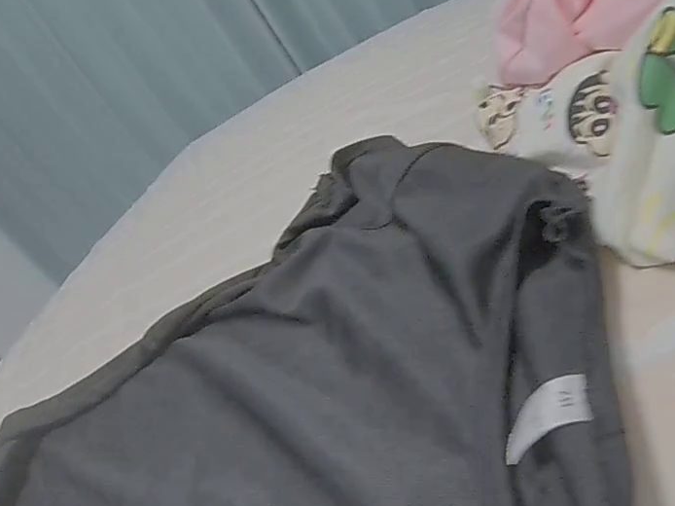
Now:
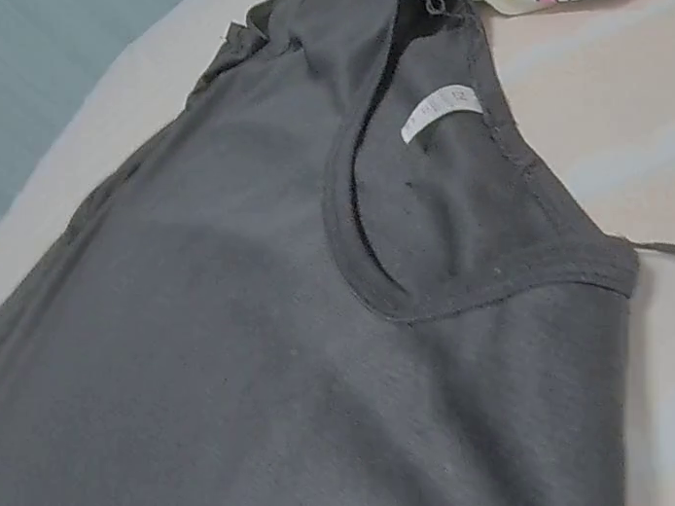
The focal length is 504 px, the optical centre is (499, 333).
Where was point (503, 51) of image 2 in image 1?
[635, 319]
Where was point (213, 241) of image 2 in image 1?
[298, 479]
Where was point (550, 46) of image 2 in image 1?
out of view
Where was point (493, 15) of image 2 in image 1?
[621, 263]
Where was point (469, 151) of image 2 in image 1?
[616, 473]
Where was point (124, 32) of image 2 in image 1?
[193, 120]
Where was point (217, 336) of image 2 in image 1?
out of view
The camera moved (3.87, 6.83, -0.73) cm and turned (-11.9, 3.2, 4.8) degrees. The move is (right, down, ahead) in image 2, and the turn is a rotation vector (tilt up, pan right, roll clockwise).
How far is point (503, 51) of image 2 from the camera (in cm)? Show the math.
Same point in image 1: (635, 319)
Lens distortion: too large to triangulate
Depth: about 19.3 cm
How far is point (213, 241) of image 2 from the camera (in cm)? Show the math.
Same point in image 1: (298, 479)
Lens distortion: too large to triangulate
Depth: about 20.9 cm
